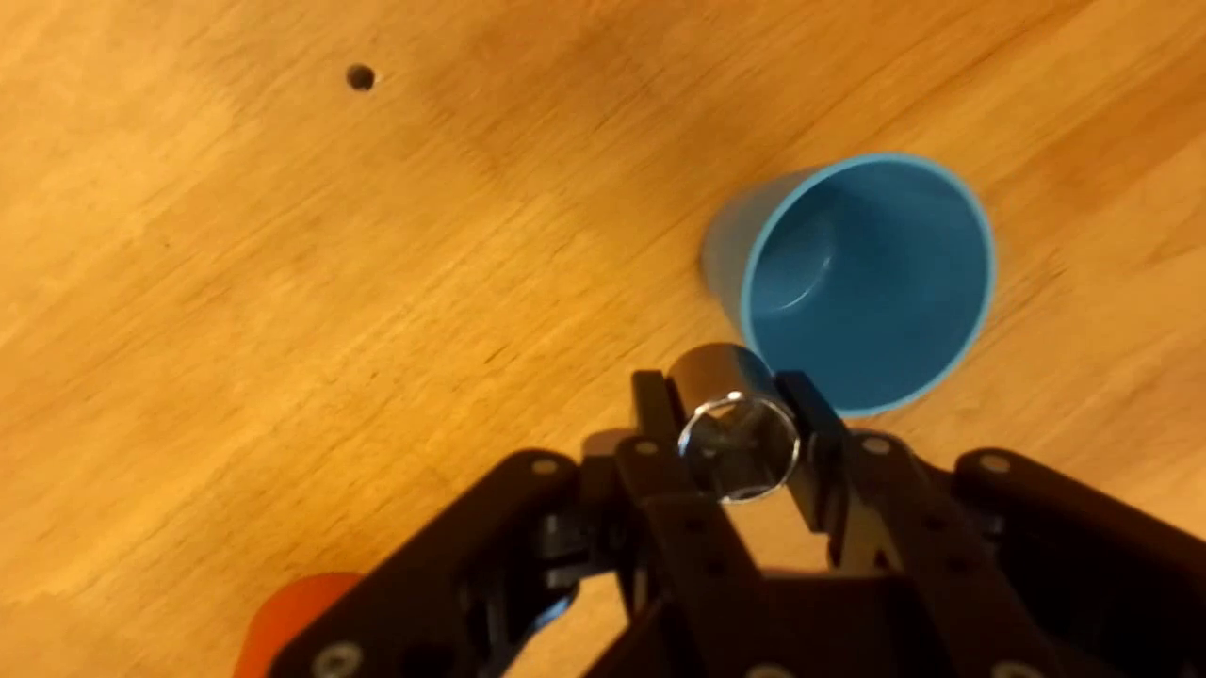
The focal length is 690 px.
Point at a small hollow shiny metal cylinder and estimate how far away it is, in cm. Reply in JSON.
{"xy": [739, 441], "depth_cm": 15.5}
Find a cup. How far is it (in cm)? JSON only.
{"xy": [848, 260], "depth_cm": 26.4}
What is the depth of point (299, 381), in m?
0.271
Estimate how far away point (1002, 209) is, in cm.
28.8
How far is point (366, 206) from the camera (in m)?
0.256
